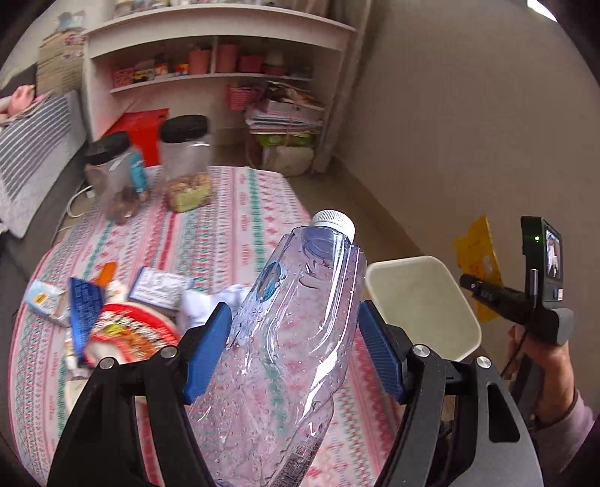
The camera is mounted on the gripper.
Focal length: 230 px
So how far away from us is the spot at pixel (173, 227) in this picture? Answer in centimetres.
roughly 38.2 centimetres
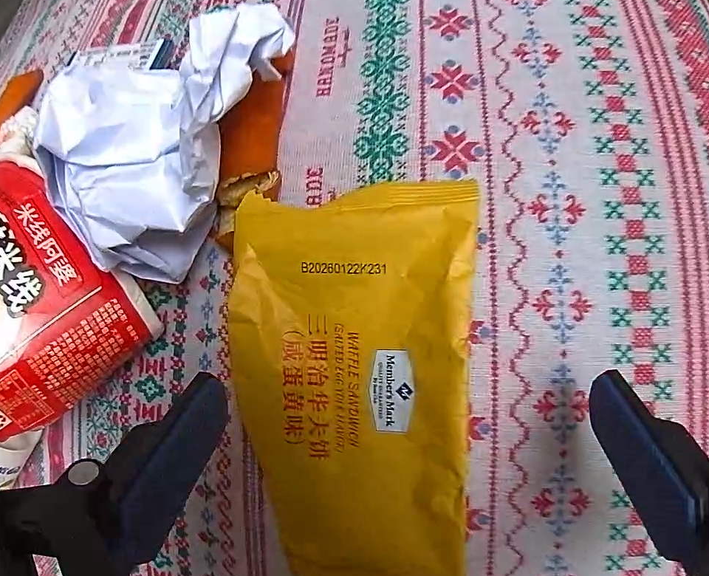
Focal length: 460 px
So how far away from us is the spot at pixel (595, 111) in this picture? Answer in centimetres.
roughly 12.9 centimetres
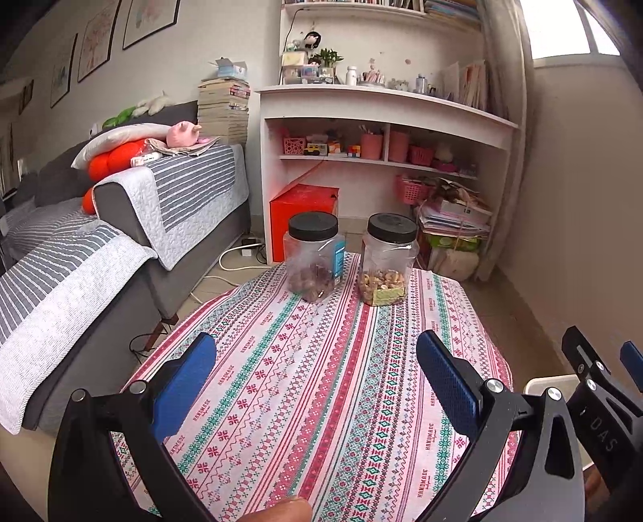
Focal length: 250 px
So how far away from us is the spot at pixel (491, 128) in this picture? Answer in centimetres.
roughly 65.3 centimetres
